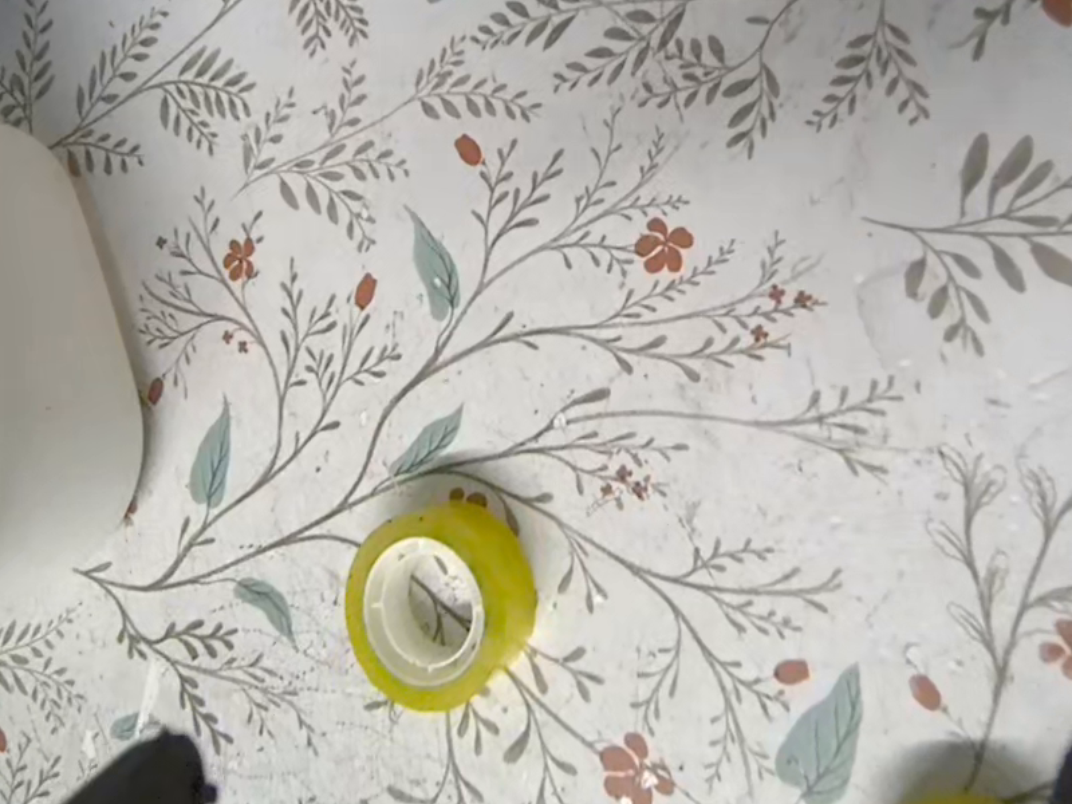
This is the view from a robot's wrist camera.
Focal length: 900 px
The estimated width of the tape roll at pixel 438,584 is 2.0 inches.
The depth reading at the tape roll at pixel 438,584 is 10.1 inches.
